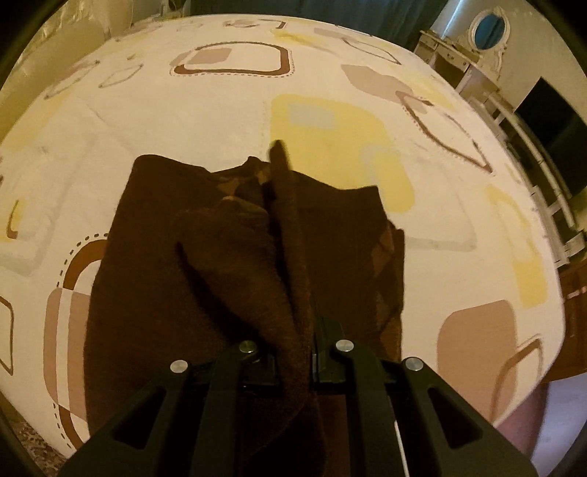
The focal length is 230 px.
The spot at pixel [467, 161] vs the spot at pixel [147, 142]: is the first one nearer the camera?
Answer: No.
The spot at pixel [164, 301] vs the spot at pixel [319, 227]: is the first one nearer the camera?
Answer: Yes.
The spot at pixel [283, 53] vs the spot at pixel [142, 359]: is the first one nearer the camera?
Answer: No.
At what distance from the camera does the spot at pixel [407, 146] appear? (Unit: cm)
Answer: 28.2
How distant is the spot at pixel [164, 301] from the spot at pixel [467, 161]? (Unit: cm)
Answer: 50.2
How far from the spot at pixel [319, 227] is the spot at pixel [283, 53]? (Unit: cm)
Answer: 47.9
distance from the spot at pixel [407, 146] to the spot at pixel [147, 142]? (Unit: cm)
Answer: 35.2
